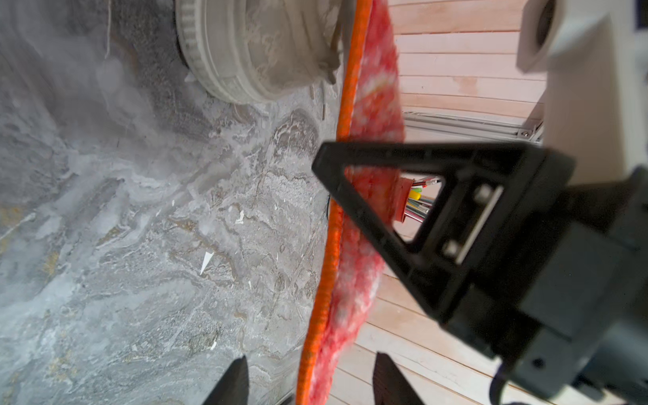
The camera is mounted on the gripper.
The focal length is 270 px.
viewer distance to pixel column 446, row 186 (metres): 0.11
pixel column 447, row 382 vs pixel column 130, row 42 nearer camera: pixel column 130, row 42
pixel column 447, row 382 distance from pixel column 90, row 199 (metres): 0.81
